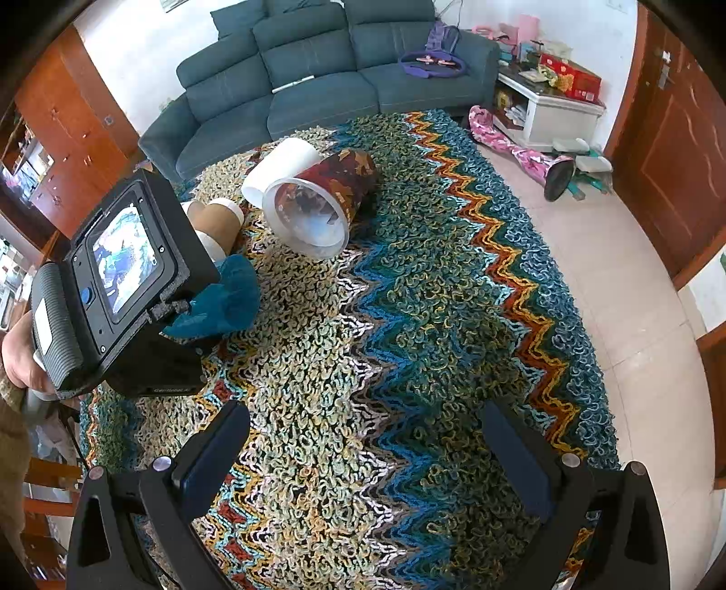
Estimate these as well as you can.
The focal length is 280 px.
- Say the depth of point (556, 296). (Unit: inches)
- It's roughly 8.3 in from the lens.
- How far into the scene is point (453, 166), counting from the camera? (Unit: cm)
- It's roughly 30.1 cm from the lens.
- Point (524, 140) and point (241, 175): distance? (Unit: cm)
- Around 147.7 cm, point to point.
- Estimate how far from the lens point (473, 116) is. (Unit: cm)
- 106.2 cm or so.
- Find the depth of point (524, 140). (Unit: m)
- Close to 1.101 m.
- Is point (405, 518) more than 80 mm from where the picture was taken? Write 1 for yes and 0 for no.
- 1
